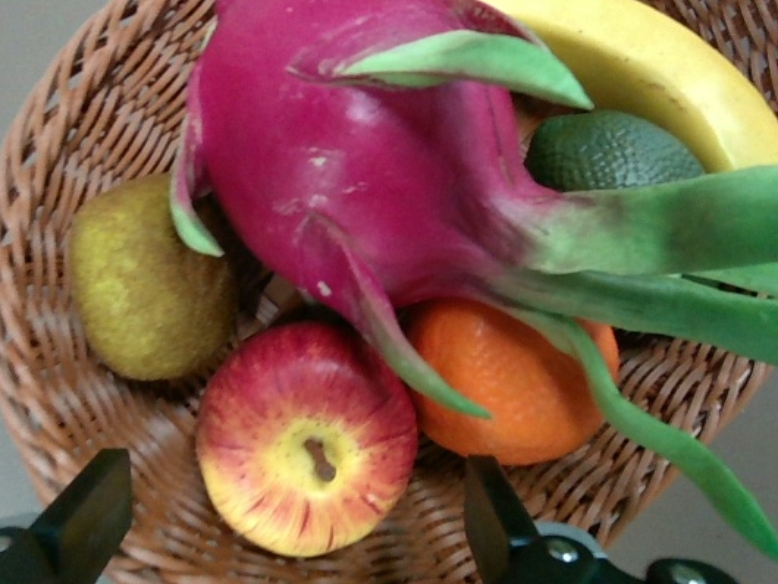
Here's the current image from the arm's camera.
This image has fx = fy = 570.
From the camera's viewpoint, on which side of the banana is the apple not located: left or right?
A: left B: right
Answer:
B
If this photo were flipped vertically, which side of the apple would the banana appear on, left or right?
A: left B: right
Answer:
B
